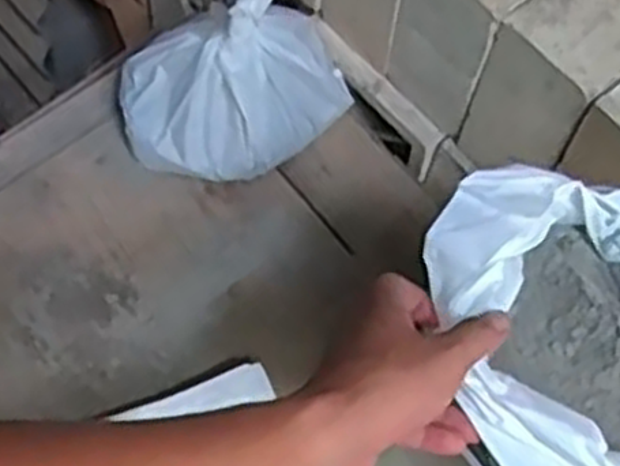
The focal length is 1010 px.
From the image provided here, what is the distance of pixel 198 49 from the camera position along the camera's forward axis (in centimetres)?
94.0

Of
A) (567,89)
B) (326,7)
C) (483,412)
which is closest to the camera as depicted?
(483,412)

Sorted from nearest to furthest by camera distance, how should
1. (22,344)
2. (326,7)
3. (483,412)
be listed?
(483,412), (22,344), (326,7)

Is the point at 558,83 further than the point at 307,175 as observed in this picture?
No

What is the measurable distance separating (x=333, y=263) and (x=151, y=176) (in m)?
0.203

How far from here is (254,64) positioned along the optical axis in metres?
0.930

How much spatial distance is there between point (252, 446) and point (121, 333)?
0.534 meters

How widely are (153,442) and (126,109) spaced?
0.622 metres

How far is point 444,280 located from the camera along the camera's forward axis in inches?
23.78

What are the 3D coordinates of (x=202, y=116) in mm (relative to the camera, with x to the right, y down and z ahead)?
(-103, -111, 958)

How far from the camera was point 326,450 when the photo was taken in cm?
46.7

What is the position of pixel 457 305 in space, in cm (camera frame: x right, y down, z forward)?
(8.6, 4.3, 59.7)

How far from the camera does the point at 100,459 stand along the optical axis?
394mm

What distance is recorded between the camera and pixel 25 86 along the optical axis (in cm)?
177.1

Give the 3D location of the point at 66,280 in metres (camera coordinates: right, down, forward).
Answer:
(-0.237, 0.046, 0.964)

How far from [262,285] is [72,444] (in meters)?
0.585

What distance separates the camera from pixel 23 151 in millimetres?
1025

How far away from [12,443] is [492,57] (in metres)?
0.631

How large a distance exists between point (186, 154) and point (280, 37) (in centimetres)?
14.8

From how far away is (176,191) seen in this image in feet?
3.309

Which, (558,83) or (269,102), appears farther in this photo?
(269,102)

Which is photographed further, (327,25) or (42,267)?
(327,25)

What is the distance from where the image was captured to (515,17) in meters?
0.855
